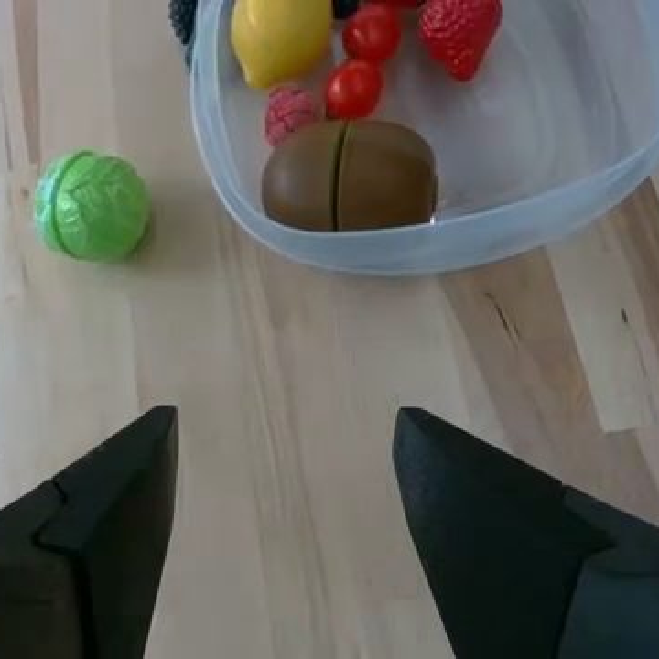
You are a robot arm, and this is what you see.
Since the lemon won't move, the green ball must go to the right in the image to meet it.
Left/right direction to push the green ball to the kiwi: right.
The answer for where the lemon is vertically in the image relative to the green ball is up.
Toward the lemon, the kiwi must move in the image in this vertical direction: up.
